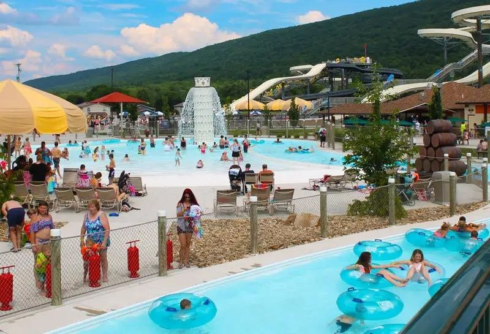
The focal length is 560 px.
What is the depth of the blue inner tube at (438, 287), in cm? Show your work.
Edges: (429, 296), (448, 278)
Physical size ≈ 36.7 cm
Apparent size = √((448 - 429)² + (296 - 278)²) = 26 px
Depth = focal length · physical size / apparent size = 560 · 36.7 / 26 = 790.5 cm
